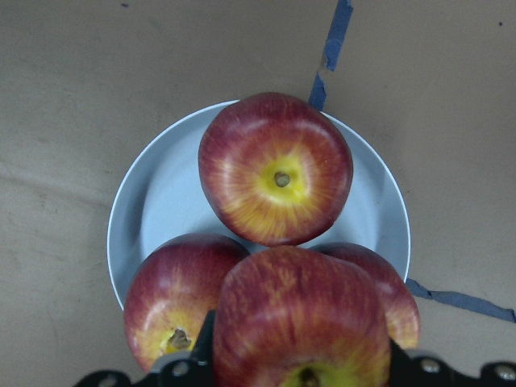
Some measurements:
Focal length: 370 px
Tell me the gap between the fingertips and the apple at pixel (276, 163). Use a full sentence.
The gap between the jaw tips and the apple at pixel (276, 163) is about 7.3 centimetres.

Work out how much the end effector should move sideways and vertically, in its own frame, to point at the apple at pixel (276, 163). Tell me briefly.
It's 0.4 centimetres left and 7.2 centimetres up.

